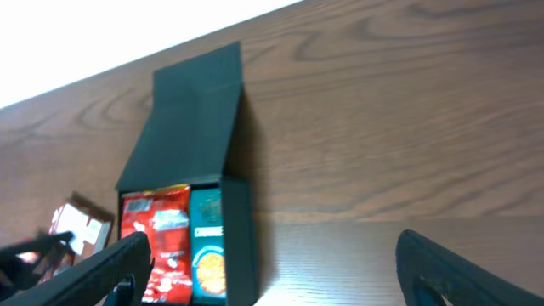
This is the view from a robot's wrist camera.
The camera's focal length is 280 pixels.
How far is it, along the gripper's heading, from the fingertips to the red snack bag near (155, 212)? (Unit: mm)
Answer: 263mm
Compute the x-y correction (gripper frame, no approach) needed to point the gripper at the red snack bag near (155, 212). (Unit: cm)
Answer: 17cm to the left and 18cm down
